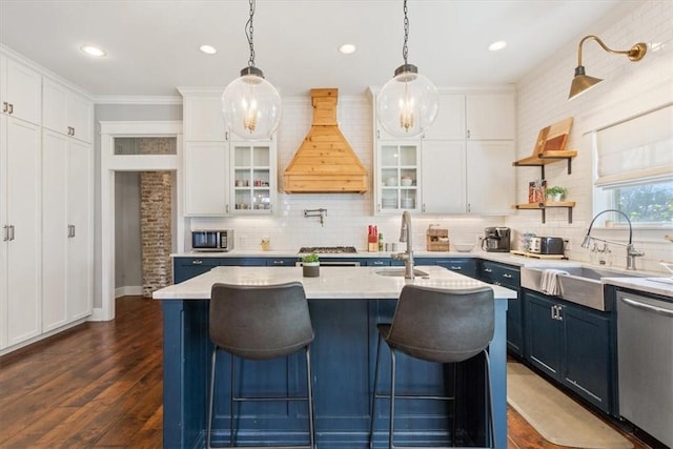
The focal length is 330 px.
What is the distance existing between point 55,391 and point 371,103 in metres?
4.21

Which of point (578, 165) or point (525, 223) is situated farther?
point (525, 223)

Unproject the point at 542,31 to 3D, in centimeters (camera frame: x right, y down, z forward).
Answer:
(182, -171, 296)

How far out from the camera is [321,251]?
402 cm

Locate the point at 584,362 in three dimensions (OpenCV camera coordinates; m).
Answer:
(1.67, 0.93, 2.26)

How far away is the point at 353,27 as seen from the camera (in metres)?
2.90

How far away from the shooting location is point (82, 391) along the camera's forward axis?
8.26ft

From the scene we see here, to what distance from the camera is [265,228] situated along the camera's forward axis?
4.52 m

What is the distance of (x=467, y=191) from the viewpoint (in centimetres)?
419

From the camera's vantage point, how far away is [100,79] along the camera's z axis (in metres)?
3.92

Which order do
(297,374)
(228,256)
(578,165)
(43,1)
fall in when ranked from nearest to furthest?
(297,374) < (43,1) < (578,165) < (228,256)

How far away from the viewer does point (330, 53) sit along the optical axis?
3.33 meters

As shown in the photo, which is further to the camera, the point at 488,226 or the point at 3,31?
the point at 488,226

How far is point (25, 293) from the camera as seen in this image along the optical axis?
3.42m

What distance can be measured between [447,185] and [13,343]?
194 inches

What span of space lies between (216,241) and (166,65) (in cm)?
200

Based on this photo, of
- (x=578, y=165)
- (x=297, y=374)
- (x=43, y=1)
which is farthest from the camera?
(x=578, y=165)

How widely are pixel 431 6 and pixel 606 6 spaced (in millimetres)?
1365

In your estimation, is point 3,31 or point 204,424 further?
point 3,31

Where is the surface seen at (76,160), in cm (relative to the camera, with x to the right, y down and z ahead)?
(-321, -79, 411)

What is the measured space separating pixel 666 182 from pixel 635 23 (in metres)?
1.23

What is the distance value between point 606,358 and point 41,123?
5466 mm

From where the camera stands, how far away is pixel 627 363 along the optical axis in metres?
1.95
